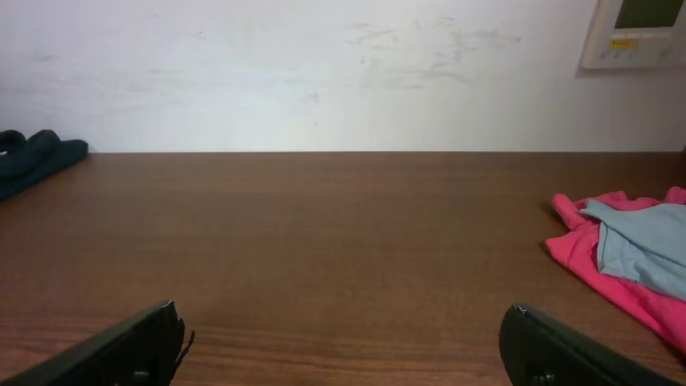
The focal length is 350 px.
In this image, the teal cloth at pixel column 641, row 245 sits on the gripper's right.
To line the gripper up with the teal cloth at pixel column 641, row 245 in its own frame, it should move 30.0cm to the right and 12.0cm down.
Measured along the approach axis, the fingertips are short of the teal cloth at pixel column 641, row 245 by 22.2cm.
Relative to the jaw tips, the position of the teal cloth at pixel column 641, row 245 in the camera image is higher.
